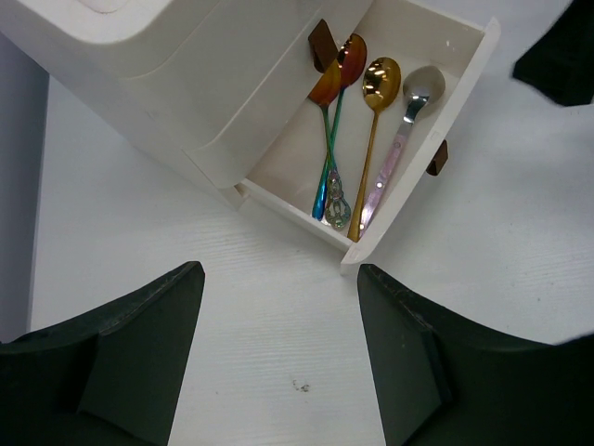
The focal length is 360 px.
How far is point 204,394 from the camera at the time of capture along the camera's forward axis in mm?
346

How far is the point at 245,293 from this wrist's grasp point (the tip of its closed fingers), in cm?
22.6

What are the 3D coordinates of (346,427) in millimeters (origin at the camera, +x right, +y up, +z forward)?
(48, -180, 325)

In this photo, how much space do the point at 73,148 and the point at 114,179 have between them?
0.074 metres

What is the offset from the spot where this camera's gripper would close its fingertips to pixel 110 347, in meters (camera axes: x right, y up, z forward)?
(-0.033, -0.008, -0.073)

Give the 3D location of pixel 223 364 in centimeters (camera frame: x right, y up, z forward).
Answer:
(-6.8, -13.2, 35.1)

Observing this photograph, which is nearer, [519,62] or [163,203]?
[519,62]

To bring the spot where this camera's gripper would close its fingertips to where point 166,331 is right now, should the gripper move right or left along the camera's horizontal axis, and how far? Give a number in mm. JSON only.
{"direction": "left", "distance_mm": 33}

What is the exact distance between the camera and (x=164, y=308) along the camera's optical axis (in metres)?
0.108

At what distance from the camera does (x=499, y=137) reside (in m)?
0.377

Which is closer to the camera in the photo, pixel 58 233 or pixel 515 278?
pixel 515 278

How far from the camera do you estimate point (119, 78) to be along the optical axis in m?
0.174

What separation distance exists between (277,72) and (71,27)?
13.8 centimetres

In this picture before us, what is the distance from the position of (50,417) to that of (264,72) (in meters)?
0.233

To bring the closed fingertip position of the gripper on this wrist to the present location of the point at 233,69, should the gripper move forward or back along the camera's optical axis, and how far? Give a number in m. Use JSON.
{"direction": "forward", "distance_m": 0.070}

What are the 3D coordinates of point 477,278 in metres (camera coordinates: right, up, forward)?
(0.176, -0.047, 0.344)

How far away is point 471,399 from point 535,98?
431 millimetres

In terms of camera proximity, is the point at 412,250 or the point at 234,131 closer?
the point at 234,131

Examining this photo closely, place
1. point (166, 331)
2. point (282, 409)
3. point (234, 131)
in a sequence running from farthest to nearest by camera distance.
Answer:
1. point (282, 409)
2. point (234, 131)
3. point (166, 331)

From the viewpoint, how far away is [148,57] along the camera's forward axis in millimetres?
166

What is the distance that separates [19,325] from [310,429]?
326 mm

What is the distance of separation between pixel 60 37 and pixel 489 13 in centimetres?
44.7

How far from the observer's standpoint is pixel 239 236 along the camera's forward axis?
382 millimetres

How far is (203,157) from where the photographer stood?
0.256m

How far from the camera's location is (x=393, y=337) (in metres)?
0.099

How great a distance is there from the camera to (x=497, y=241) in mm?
351

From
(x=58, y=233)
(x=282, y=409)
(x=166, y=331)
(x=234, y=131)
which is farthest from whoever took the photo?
(x=58, y=233)
